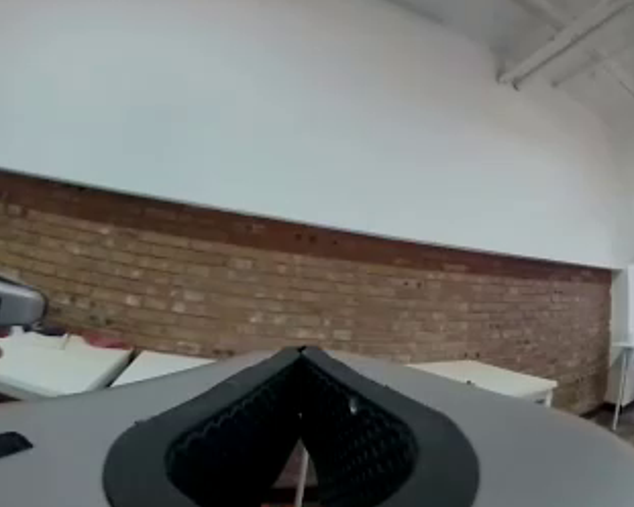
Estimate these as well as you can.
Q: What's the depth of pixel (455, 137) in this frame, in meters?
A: 1.70 m
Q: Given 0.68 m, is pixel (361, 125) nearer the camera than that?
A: No
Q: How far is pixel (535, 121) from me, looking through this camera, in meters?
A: 2.01 m
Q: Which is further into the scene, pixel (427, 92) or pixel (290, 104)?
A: Pixel (427, 92)
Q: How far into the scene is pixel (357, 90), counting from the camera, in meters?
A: 1.51 m
